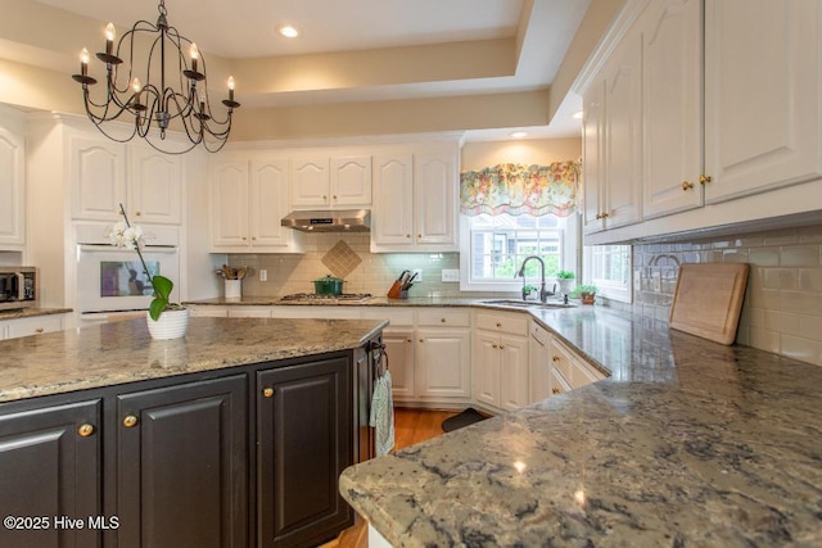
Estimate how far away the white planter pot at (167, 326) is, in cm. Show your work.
Edge pixels: (146, 323), (188, 323)
Real size ≈ 17.7 cm
Size in the image = 188 - 146 = 42 px
Focal length ≈ 360 px
Distance from the camera = focal length · real size / size in the image = 360 · 17.7 / 42 = 151.7 cm
